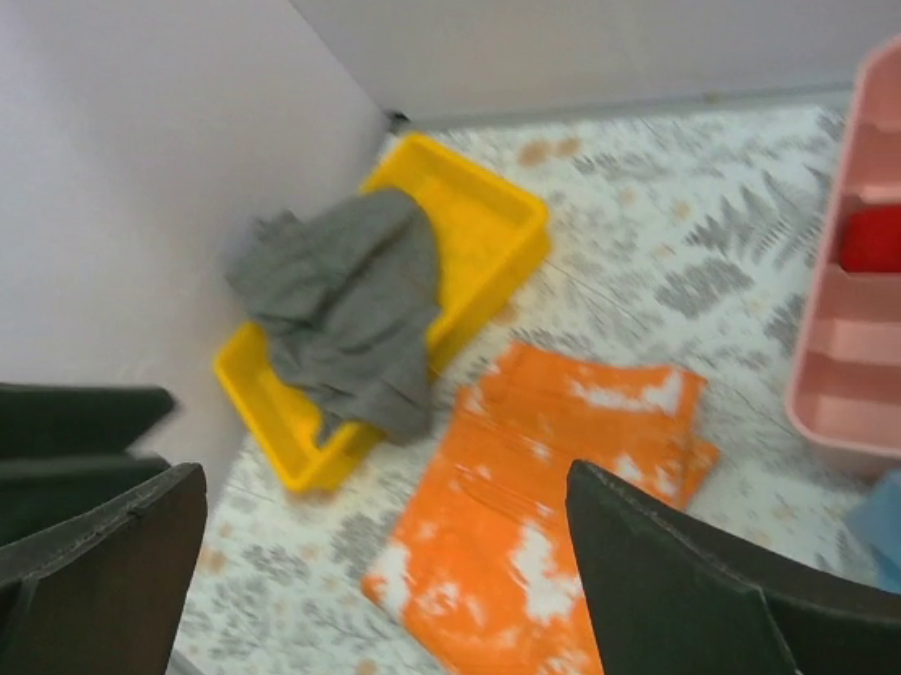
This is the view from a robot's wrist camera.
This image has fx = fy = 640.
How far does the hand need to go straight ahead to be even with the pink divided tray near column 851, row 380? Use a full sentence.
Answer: The fingertips would come level with the pink divided tray after a forward move of 7.9 inches.
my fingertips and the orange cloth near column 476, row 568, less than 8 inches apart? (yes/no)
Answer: No.
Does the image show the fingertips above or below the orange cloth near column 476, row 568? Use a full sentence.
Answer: The fingertips appear above the orange cloth near column 476, row 568 in the image.
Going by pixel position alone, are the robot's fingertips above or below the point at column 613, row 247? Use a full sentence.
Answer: The robot's fingertips appear below the point at column 613, row 247 in the frame.
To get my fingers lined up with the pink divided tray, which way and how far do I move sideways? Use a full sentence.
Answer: Lining my fingers up with the pink divided tray takes a sideways move of 12.2 inches right.
